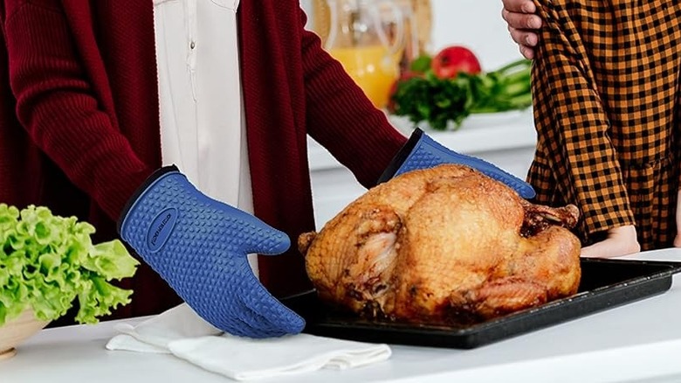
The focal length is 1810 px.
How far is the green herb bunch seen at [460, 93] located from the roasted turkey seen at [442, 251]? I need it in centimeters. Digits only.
171

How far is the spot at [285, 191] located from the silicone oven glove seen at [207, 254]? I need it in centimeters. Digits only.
48

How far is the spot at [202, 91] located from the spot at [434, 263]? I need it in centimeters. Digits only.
57

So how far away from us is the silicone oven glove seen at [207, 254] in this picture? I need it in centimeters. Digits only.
221

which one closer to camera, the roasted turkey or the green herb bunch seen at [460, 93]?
roasted turkey

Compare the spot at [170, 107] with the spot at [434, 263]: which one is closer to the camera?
spot at [434, 263]

